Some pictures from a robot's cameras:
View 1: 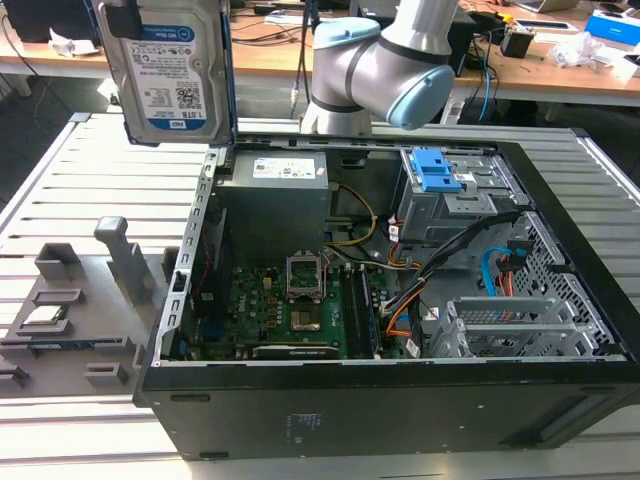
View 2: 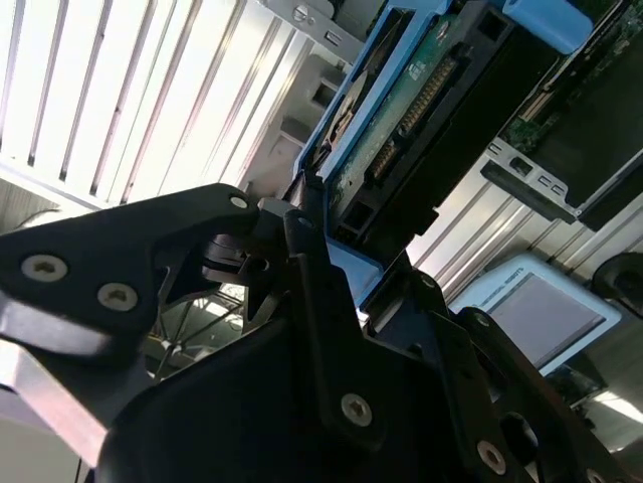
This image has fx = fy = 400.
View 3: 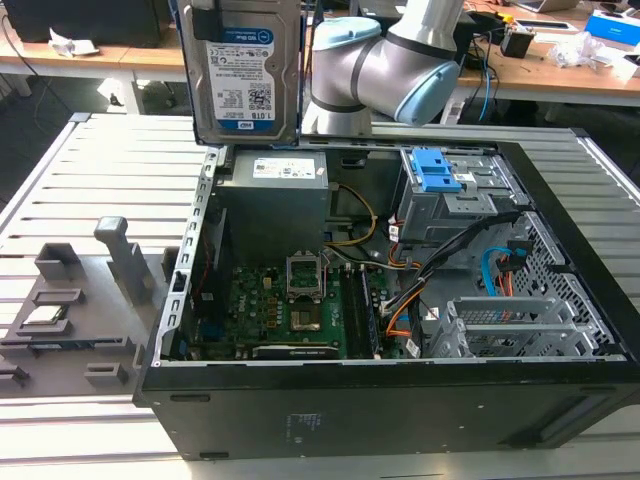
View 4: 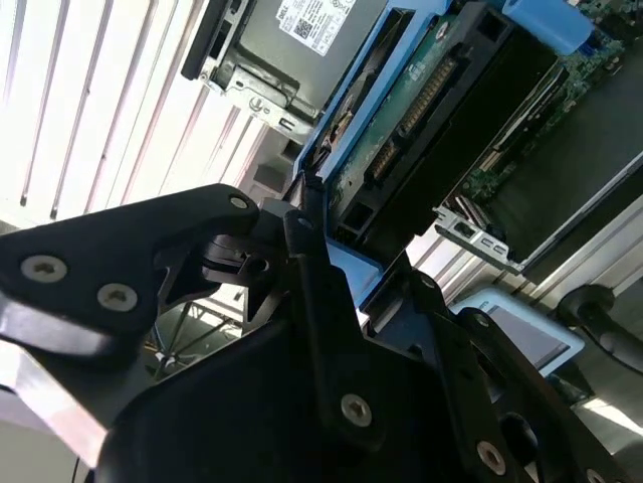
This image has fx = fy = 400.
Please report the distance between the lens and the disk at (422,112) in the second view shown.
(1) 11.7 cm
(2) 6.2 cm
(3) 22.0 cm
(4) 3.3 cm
1
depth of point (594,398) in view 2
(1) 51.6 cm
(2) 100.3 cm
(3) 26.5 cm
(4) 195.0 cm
4
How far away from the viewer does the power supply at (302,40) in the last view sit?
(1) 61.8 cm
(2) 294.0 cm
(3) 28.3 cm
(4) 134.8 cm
3
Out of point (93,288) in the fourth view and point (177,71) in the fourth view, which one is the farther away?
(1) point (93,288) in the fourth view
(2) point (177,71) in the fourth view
2
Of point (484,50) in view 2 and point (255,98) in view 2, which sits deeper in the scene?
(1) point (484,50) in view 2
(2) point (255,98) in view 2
2
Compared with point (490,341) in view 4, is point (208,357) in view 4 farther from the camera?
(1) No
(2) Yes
1
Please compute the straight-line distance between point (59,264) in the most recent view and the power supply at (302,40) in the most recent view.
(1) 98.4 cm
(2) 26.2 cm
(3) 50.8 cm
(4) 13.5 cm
2
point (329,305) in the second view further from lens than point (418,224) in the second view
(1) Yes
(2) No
2
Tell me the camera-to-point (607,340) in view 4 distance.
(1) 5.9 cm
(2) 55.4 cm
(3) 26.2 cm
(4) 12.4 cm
2
